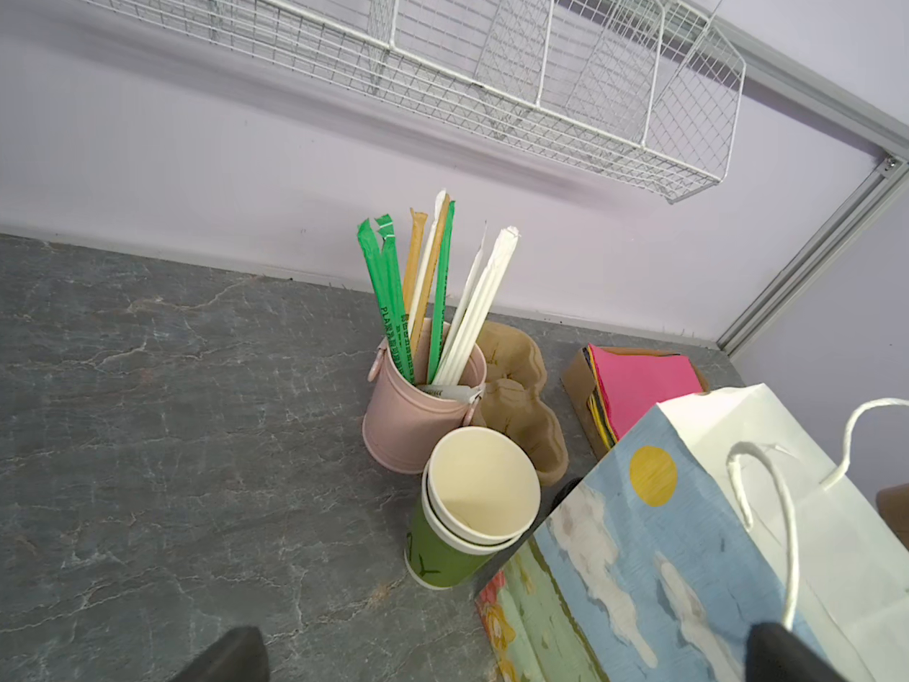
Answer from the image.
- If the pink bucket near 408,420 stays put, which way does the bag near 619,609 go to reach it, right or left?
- Left
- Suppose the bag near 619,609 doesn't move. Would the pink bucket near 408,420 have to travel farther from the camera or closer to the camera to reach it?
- Closer
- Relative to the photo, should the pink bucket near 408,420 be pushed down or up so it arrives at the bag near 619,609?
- Down
